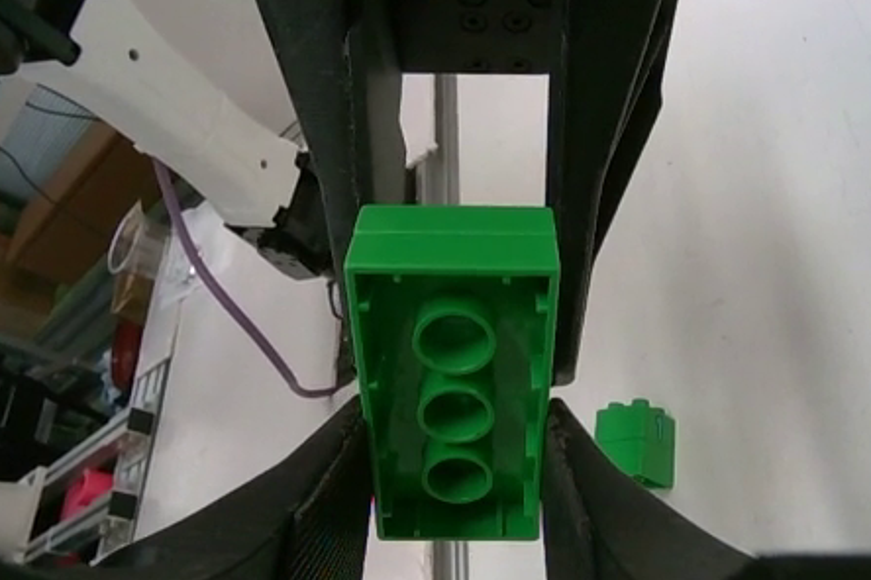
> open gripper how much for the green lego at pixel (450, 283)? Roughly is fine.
3 cm
